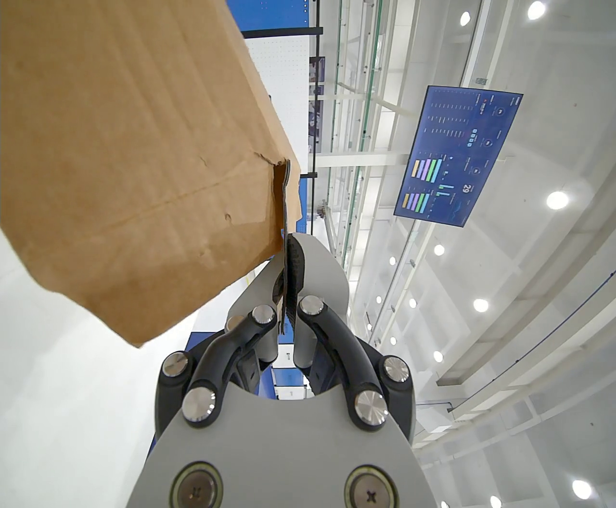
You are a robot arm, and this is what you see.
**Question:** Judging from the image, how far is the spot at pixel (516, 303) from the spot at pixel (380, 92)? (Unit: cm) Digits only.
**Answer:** 385.0

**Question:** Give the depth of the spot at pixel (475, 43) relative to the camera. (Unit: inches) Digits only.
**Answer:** 74.8

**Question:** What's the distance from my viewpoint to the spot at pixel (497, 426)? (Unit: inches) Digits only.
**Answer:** 125.0

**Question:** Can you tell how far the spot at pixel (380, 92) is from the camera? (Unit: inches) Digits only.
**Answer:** 145.0

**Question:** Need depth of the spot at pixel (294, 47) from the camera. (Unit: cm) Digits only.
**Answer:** 203.7

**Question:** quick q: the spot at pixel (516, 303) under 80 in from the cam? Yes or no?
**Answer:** no

